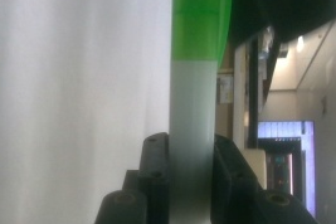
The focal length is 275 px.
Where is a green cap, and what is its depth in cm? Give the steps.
Position in the image: (200, 24)
Edge pixels: (173, 23), (228, 25)
Apparent span = √((228 − 173)² + (25 − 23)²) = 55 px
True span ≈ 1.6 cm
Depth = focal length × true span / apparent span = 275 × 1.6 / 55 = 8.0 cm
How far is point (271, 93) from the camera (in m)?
4.16
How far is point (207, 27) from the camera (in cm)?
7.4
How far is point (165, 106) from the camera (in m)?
0.33
